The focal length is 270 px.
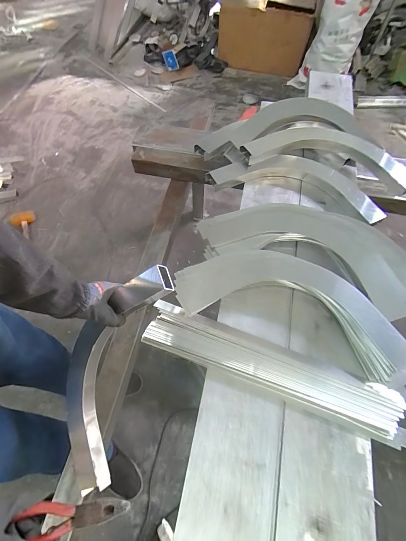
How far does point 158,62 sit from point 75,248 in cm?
164.3

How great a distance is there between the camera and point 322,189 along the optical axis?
2.336 ft

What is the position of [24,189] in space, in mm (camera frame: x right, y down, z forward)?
(-1055, -480, 1586)

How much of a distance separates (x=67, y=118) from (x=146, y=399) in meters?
1.86

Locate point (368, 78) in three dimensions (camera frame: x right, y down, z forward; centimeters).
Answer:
(118.2, -136.9, 191.6)

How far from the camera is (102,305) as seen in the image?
0.50 metres

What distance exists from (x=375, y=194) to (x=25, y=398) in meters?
1.43

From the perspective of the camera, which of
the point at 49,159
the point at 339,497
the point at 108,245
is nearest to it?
the point at 339,497

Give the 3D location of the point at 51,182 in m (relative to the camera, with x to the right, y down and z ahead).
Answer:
(-0.893, -0.516, 1.586)

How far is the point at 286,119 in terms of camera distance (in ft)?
2.46

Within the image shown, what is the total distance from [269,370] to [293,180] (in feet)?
1.68

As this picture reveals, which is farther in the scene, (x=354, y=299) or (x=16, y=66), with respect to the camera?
(x=16, y=66)

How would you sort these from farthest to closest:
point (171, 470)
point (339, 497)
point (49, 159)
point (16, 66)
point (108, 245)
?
point (16, 66) > point (49, 159) > point (108, 245) > point (171, 470) > point (339, 497)

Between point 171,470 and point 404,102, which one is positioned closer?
point 171,470

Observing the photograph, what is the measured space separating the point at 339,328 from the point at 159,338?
0.37 metres

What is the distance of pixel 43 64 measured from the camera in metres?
2.09

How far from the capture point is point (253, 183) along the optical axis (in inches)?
28.81

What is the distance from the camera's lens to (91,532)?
2.907 ft

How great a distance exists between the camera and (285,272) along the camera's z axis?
537mm

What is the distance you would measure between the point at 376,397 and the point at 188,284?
398 mm

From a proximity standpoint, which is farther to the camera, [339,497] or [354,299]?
[354,299]

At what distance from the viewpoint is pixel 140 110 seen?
1859 mm

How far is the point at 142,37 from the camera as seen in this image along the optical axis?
86.24 inches
